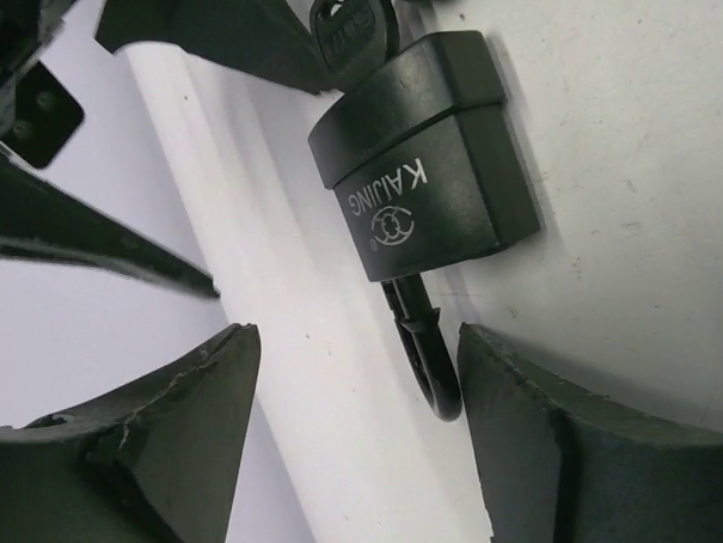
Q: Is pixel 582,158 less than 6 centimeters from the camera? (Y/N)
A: N.
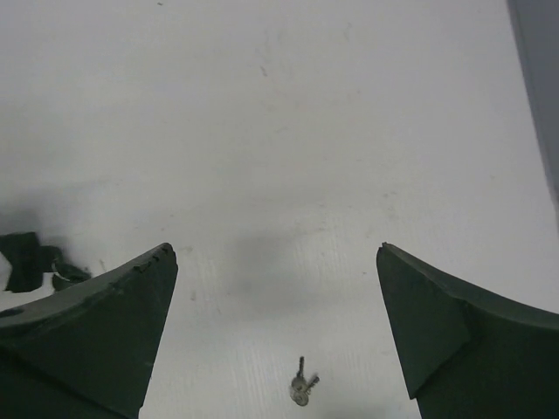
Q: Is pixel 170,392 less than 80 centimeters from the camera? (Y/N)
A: Y.
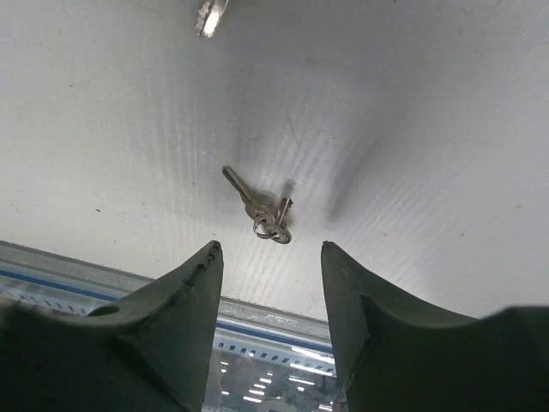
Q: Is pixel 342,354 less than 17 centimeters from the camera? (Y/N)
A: Y.
